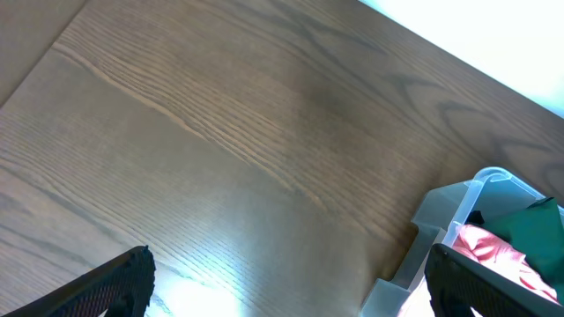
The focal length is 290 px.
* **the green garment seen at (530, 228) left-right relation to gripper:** right
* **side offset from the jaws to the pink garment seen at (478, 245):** right: 23.4 centimetres
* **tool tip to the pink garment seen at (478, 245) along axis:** 18.7 centimetres
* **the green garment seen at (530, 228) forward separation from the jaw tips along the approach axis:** 18.8 centimetres
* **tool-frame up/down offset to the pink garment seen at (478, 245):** down: 16.8 centimetres
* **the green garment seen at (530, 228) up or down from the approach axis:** down
